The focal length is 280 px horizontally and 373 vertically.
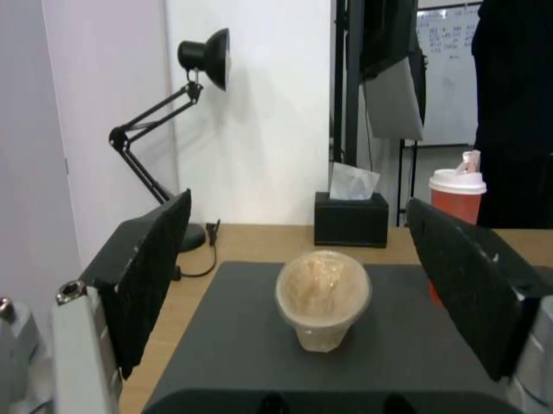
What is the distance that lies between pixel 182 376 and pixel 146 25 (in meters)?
0.845

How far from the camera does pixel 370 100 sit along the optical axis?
6.914ft

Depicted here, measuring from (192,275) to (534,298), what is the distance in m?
0.645

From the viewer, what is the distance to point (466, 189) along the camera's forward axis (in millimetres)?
466

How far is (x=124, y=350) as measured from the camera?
0.083 meters

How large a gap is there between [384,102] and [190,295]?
182.9 centimetres

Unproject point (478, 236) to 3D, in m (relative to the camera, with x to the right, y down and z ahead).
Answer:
(0.065, 0.007, 0.090)

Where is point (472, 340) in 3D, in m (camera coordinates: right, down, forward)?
(0.063, 0.032, 0.089)

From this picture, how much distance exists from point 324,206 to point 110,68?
783 mm

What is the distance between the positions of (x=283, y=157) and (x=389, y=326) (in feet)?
1.821

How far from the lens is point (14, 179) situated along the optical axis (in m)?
0.816

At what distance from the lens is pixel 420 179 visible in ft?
9.443

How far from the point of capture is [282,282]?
0.479 meters

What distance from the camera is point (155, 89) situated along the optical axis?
92.6 cm

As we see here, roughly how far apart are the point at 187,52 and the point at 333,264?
56.7cm

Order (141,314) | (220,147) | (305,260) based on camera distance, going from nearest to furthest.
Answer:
1. (141,314)
2. (305,260)
3. (220,147)

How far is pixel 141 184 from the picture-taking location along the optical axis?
38.78 inches

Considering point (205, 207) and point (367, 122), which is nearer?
point (205, 207)

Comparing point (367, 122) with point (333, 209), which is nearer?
point (333, 209)

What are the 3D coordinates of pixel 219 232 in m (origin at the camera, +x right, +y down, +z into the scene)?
(-0.183, 0.058, 0.916)

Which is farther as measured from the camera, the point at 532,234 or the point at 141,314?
the point at 532,234

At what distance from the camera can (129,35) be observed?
0.905 m

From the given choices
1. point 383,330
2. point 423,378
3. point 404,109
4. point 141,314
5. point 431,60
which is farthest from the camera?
point 431,60
